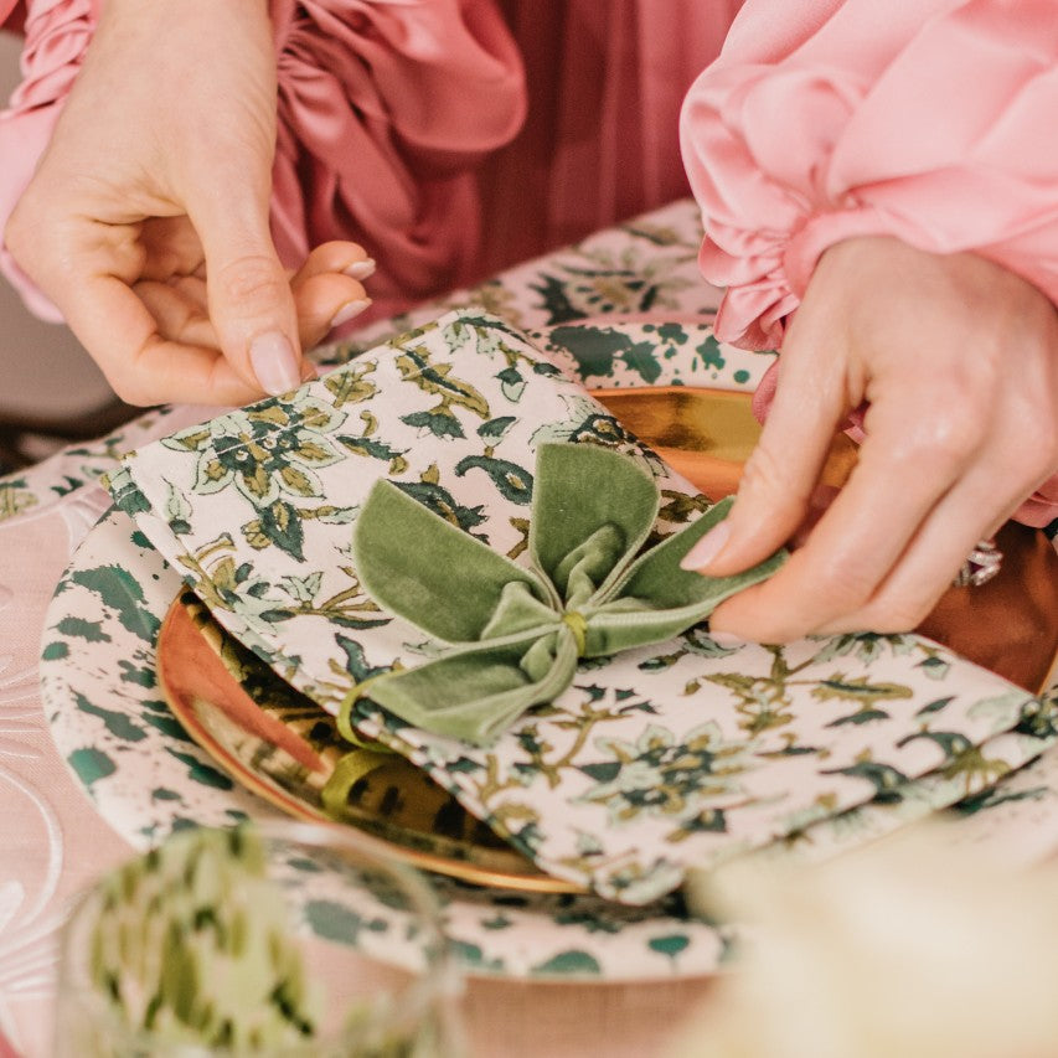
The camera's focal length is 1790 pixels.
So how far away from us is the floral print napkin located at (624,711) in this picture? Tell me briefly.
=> The camera is 45.9 cm from the floral print napkin located at (624,711).
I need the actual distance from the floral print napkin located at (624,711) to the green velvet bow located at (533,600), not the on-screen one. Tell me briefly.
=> Somewhere around 3.9 cm.
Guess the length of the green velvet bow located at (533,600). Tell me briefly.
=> Around 12.3 cm, longest side.
